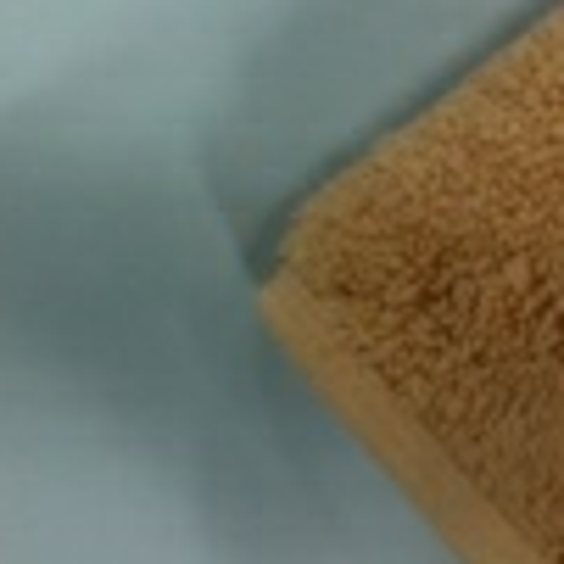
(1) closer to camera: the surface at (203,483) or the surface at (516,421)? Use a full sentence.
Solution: Out of the surface at (203,483) and the surface at (516,421), closest to the camera is the surface at (516,421).
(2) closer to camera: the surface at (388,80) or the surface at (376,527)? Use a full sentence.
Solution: Out of the surface at (388,80) and the surface at (376,527), closest to the camera is the surface at (388,80).
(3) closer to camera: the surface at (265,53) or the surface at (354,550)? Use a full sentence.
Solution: Out of the surface at (265,53) and the surface at (354,550), closest to the camera is the surface at (265,53).
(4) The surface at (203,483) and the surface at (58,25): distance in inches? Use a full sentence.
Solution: distance from the surface at (203,483) to the surface at (58,25) is roughly 3.1 inches
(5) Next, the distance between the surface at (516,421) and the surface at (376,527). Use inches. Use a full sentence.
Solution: Measured in 3D, the distance from the surface at (516,421) to the surface at (376,527) is 2.1 inches.
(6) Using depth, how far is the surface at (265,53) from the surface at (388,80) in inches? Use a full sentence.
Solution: From the surface at (265,53) to the surface at (388,80) it is 0.7 inches.
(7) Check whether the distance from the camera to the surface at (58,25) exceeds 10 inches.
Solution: No
